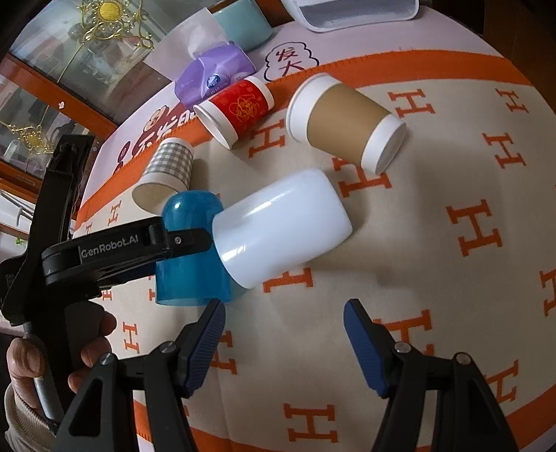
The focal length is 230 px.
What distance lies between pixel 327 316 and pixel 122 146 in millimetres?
634

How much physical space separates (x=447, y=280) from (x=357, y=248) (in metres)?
0.08

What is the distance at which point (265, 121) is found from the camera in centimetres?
26.3

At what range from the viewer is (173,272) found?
0.542ft

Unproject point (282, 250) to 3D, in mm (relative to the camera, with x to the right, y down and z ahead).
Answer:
(3, 17, 152)

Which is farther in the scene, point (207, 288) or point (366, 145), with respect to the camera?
point (207, 288)

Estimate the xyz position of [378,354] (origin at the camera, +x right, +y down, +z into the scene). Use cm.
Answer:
(3.9, 4.9, 7.0)

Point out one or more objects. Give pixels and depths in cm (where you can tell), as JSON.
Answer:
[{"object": "white cup", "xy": [283, 228], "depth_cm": 14.8}, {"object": "blue cup", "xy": [190, 259]}]

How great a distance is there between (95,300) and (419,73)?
0.66 meters

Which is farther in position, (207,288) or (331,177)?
(331,177)

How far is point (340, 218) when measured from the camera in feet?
0.47

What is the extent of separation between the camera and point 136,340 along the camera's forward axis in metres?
0.25

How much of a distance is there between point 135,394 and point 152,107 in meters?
0.65

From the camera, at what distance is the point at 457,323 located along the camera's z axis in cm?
12.0

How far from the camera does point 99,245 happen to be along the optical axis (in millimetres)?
92

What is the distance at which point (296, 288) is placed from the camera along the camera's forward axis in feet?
0.60

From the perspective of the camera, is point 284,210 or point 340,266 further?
point 340,266

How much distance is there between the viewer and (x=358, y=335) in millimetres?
93
